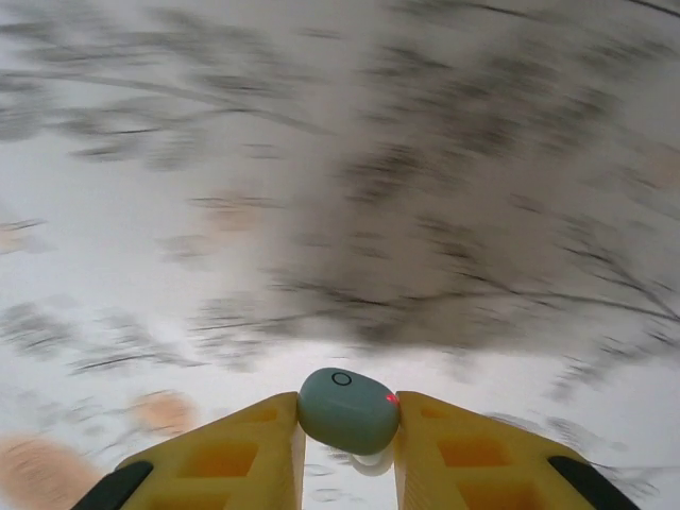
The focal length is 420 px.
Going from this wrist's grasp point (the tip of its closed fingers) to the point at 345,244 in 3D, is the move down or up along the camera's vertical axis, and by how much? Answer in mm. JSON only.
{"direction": "up", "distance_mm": 38}

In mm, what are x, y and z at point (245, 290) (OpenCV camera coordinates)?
(-25, 9, 107)

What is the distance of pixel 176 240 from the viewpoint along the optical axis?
0.104 meters

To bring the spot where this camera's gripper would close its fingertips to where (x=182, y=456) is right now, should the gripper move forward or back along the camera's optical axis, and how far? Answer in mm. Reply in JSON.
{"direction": "back", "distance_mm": 28}

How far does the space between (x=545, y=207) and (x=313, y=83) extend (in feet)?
0.191

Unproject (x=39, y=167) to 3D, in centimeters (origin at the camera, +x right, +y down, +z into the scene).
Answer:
(-7.4, -2.1, 10.0)

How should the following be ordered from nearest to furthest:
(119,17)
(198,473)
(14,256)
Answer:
(198,473)
(119,17)
(14,256)

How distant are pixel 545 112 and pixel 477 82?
0.016 metres

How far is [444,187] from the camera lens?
3.68 inches

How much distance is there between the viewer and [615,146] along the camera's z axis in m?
0.087

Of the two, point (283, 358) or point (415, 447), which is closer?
point (415, 447)

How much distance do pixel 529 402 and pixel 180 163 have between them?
0.359 ft

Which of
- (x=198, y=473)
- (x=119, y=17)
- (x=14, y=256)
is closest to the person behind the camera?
(x=198, y=473)

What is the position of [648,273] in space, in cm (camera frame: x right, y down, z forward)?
(7.2, 0.4, 9.7)

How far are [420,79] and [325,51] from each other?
0.067 feet

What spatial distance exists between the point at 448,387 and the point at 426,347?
1.4cm

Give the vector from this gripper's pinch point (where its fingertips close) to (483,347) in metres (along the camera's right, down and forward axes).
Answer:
(0.035, -0.011, 0.014)

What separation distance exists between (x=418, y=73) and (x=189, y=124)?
51 mm

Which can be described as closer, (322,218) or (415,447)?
(415,447)

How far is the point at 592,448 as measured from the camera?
0.381ft

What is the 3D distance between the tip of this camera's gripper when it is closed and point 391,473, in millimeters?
47

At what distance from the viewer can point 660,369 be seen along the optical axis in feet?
0.345

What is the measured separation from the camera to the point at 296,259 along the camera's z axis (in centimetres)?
10.3

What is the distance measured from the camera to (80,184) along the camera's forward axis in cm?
10.0

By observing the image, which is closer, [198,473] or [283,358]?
[198,473]

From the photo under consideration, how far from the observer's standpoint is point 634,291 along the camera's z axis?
0.098 metres

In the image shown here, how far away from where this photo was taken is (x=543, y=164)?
0.090 meters
